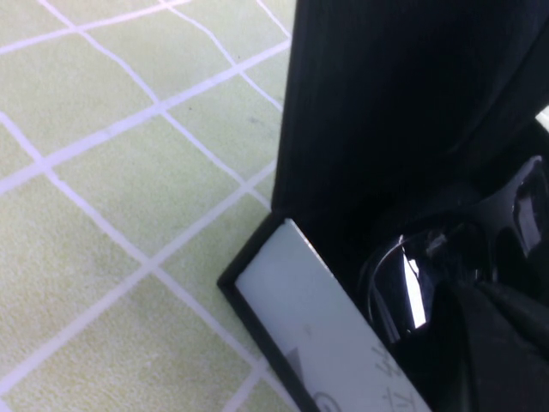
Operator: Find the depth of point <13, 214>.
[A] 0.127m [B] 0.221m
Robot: A
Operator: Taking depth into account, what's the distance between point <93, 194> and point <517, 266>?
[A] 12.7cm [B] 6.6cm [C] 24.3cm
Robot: A
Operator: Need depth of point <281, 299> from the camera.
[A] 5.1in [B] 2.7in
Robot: A
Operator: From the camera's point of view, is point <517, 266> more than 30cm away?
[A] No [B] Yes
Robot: A
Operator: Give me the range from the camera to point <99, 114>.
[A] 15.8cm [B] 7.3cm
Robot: A
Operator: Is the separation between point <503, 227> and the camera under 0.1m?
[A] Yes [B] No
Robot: B
